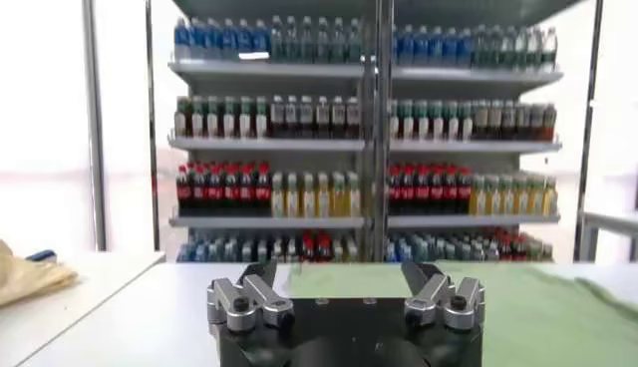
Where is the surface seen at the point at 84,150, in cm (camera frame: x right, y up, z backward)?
(-139.4, 21.5, -189.8)

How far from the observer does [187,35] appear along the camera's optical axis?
1.151m

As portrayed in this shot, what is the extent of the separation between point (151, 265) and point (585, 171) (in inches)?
67.41

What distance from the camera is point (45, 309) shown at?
1.464 feet

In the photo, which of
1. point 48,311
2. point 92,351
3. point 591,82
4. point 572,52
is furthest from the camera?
point 572,52

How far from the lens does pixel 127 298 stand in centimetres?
47.3

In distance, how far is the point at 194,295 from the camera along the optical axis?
1.586ft

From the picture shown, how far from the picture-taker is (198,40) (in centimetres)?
116.0

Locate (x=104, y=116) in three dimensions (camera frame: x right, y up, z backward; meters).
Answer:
(-1.305, 0.422, -1.940)

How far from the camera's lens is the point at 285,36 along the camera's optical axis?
118.1cm

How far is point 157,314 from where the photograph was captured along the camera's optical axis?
1.433 ft

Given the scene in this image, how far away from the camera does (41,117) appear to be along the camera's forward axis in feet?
6.018

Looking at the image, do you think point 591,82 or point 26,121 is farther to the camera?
point 26,121

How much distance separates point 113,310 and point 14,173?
2032 millimetres

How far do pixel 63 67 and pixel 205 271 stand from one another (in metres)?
1.973

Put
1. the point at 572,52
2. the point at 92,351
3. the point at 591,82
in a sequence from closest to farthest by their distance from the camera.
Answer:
the point at 92,351 < the point at 591,82 < the point at 572,52

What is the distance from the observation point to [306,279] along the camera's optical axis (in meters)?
0.531

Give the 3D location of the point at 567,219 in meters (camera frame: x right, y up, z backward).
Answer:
(1.381, -0.185, -1.824)

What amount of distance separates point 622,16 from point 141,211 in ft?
10.481

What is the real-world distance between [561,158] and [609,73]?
2.551 feet

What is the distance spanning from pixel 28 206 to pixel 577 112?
10.214 ft

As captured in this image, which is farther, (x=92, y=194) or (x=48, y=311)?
(x=92, y=194)

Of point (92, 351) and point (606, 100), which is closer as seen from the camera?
point (92, 351)
